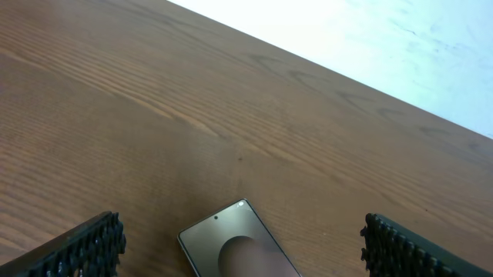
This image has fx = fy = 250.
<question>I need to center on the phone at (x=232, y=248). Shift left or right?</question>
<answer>Left!</answer>
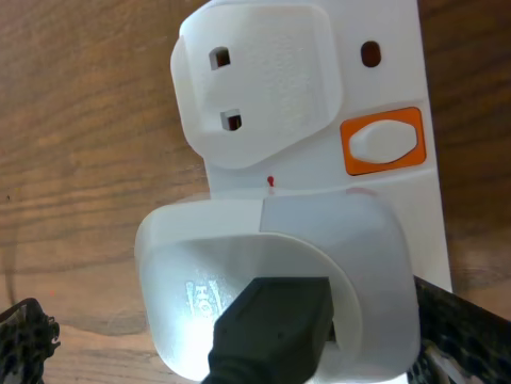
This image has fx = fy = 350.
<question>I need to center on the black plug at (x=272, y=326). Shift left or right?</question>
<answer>Right!</answer>
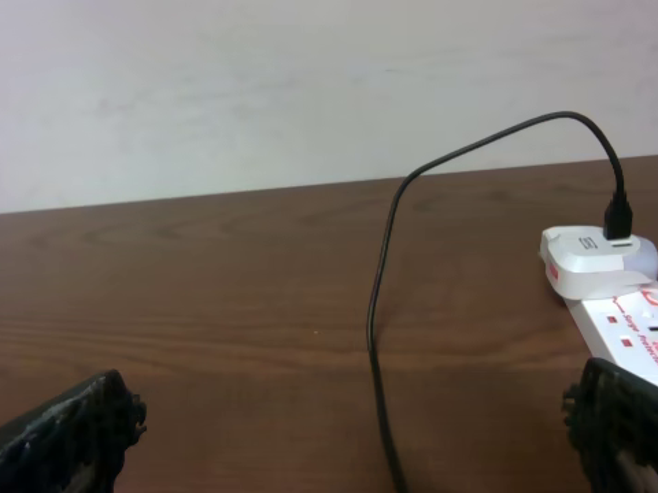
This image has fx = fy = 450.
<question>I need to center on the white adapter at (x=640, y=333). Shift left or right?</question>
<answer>Right!</answer>
